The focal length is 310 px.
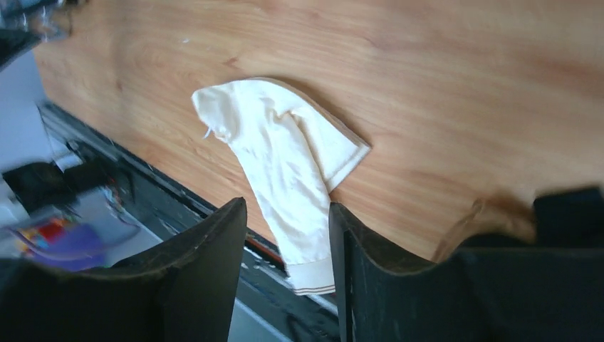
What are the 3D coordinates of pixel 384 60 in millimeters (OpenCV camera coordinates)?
(63, -80, 225)

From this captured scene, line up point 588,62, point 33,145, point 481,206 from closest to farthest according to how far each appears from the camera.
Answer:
1. point 588,62
2. point 481,206
3. point 33,145

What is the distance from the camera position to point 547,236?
18.9 centimetres

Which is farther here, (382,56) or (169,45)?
(169,45)

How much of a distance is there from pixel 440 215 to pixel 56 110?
765 millimetres

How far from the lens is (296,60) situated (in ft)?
0.879

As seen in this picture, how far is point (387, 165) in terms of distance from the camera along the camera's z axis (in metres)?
0.254

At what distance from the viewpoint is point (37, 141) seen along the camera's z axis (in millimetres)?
764

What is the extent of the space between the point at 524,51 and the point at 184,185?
416 mm

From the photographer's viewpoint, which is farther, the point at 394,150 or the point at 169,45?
the point at 169,45

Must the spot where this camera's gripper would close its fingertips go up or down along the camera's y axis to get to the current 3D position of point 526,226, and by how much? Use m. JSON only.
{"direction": "down", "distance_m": 0.020}

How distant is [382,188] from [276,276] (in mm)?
209

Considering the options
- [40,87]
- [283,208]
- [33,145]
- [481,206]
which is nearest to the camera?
[481,206]

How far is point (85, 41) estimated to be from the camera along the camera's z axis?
0.468 meters

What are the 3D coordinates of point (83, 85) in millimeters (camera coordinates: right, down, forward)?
(-374, -146, 526)

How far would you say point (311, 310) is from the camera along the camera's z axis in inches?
15.00

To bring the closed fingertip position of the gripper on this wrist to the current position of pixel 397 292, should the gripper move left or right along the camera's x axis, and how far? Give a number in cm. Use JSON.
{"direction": "right", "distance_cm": 2.1}

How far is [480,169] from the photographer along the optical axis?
0.213 m

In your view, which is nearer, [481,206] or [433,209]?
[481,206]

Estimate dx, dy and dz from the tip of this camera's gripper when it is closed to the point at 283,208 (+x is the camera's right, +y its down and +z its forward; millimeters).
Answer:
(-10, 23, 174)

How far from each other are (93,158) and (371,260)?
2.245 feet

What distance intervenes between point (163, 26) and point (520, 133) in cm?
36.7

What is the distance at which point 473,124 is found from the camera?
0.206m

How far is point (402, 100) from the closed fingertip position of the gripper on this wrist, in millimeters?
134

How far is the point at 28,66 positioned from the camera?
2.106 ft

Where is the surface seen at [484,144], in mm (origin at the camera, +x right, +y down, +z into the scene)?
(127, -17, 207)

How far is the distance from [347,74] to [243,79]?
107 mm
